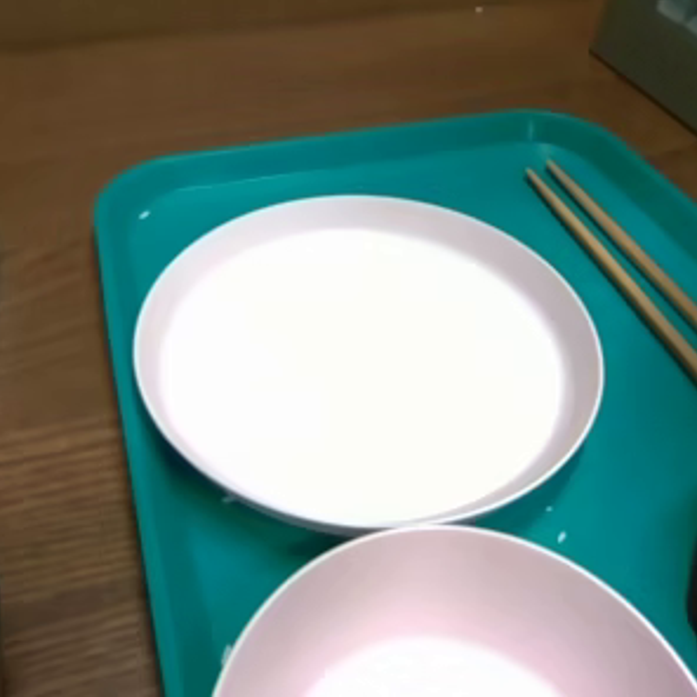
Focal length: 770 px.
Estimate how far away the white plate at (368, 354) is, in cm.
30.5
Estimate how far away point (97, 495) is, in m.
0.271
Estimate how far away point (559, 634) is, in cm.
20.5
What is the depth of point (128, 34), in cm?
58.4
